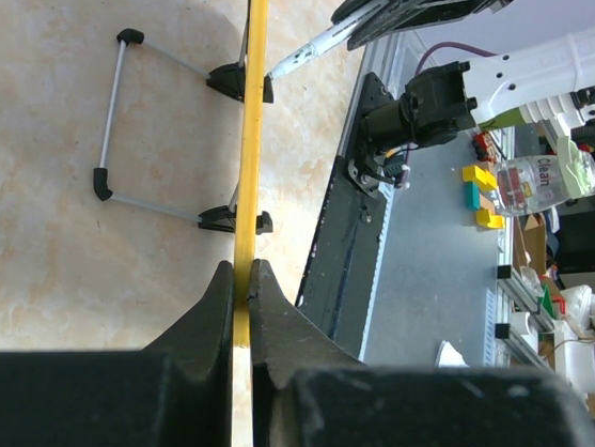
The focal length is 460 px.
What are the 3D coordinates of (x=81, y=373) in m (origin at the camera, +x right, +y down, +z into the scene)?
(-0.015, 0.011, 0.032)

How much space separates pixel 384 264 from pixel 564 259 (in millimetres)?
4236

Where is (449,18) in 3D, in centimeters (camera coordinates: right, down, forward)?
(8.8, -12.0, 27.8)

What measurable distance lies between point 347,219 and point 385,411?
0.571m

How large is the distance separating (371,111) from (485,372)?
2.156ft

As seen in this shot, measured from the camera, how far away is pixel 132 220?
365mm

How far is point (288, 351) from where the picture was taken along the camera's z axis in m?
0.079

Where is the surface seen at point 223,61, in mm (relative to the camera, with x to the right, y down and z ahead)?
(-78, -171, 476)

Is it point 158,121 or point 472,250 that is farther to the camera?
point 472,250

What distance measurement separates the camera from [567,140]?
0.910m

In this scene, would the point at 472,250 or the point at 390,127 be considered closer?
the point at 390,127

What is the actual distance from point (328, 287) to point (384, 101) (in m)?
0.323

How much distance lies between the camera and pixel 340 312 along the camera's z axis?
555 mm

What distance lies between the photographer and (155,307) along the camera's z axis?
0.370m

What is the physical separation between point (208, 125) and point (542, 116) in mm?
382

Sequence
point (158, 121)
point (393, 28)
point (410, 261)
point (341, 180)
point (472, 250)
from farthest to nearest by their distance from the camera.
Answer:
1. point (472, 250)
2. point (410, 261)
3. point (341, 180)
4. point (158, 121)
5. point (393, 28)

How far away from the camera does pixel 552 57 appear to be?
0.519 m

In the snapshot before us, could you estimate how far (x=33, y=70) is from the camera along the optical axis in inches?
12.58

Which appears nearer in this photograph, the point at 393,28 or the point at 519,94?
the point at 393,28

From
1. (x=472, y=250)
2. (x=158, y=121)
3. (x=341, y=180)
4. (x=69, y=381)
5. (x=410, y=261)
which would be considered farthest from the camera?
(x=472, y=250)

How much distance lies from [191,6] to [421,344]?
0.536m

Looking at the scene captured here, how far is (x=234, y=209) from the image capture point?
1.449 ft

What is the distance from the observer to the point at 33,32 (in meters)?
0.323
